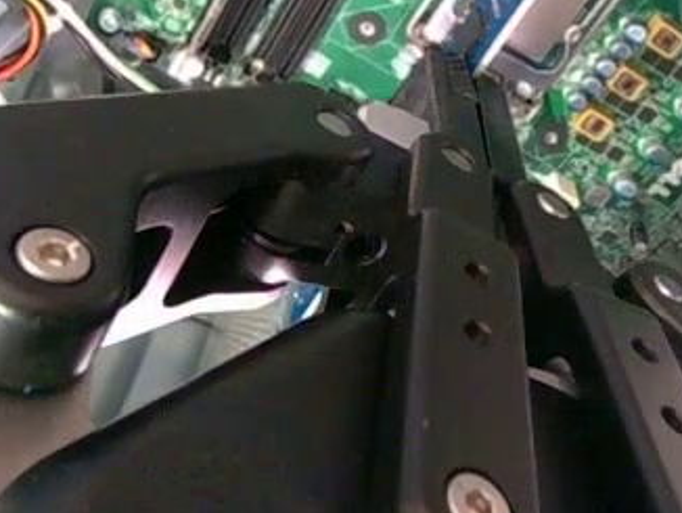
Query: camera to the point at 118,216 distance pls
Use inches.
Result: 3.3 in
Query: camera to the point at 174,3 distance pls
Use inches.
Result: 10.5 in
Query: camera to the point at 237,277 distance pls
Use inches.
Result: 4.5 in
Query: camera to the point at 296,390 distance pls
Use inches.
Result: 3.1 in
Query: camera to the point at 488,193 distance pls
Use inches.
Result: 4.7 in
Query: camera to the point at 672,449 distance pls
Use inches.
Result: 3.2 in
